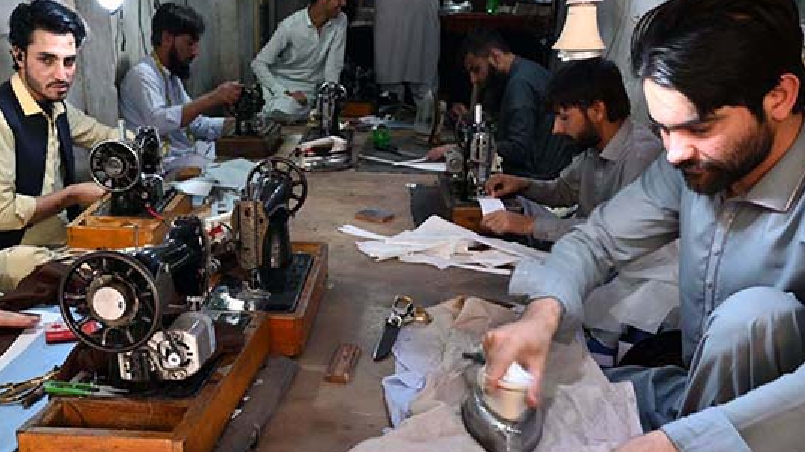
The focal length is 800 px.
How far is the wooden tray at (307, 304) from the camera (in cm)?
198.1
